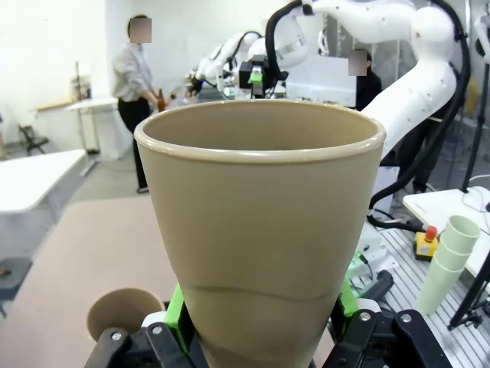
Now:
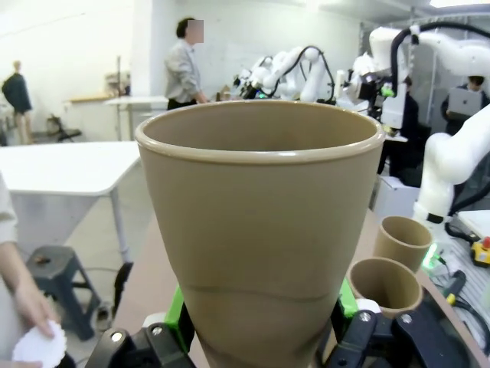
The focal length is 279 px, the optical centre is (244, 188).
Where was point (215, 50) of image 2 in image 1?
[176, 43]
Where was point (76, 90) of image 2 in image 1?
[44, 98]
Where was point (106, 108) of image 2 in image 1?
[68, 113]
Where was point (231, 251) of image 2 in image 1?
on the gripper
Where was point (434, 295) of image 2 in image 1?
hidden
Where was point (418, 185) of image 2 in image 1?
hidden
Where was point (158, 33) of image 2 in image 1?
[113, 33]
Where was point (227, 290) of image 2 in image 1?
on the gripper
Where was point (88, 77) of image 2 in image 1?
[53, 84]
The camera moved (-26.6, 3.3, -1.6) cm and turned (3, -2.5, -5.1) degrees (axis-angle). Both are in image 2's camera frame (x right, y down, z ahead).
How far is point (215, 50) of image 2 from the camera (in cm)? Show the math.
Match in image 1: (176, 43)
Lens distortion: too large to triangulate
Depth by eye ≈ 451.0 cm
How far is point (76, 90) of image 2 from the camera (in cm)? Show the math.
Match in image 1: (44, 98)
Lens distortion: too large to triangulate
Depth by eye ≈ 407.9 cm
